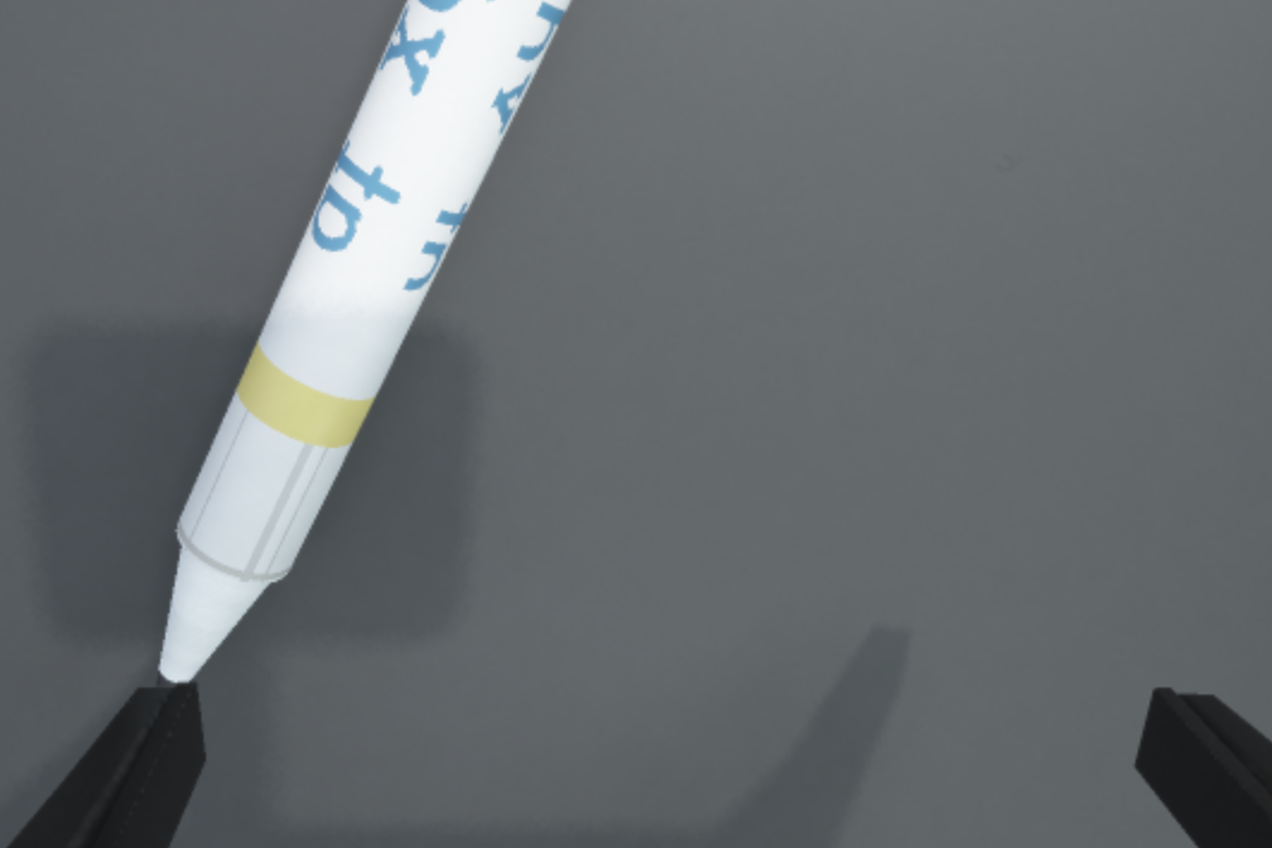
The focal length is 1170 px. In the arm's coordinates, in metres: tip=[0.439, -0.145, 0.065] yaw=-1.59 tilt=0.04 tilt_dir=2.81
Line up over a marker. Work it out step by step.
Marker: pixel (372, 255)
Going straight down, the gripper lands at: (636, 498)
Error right in the image ≈ -0.032 m
Error up in the image ≈ 0.036 m
Image right, in the arm's axes = (cos(yaw), sin(yaw)) = (cos(-1.59), sin(-1.59)) = (-0.019, -1.000)
Image up, in the arm's axes = (-sin(yaw), cos(yaw)) = (1.000, -0.019)
Move = error right × image right + error up × image up = -0.032 × (-0.019, -1.000) + 0.036 × (1.000, -0.019) = (0.037, 0.031) m
New position = tip + move = (0.439, -0.145) + (0.037, 0.031) = (0.476, -0.114) m
Length of the move = √(0.037² + 0.031²) = 0.048 m
Lined up before the move (within 0.02 m)? 0.048 ≥ 0.02, so no
